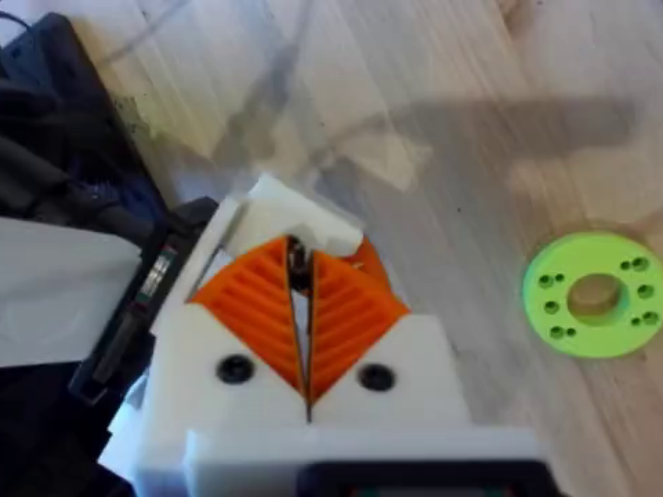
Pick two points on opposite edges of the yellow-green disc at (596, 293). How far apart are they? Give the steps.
Actual span ~ 8.7 cm
Opposite edges: (596, 232), (596, 356)
Span in pixels = 356 - 232 = 124 px
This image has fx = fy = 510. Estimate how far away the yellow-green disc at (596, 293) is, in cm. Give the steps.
Depth = focal length * actual span / span in pixels = 510 * 8.7 / 124 = 35.8 cm
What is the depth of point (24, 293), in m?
0.186
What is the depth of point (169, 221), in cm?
21.5
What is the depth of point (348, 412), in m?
0.127
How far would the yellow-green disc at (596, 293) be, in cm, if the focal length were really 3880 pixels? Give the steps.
Depth = focal length * actual span / span in pixels = 3880 * 8.7 / 124 = 272.2 cm
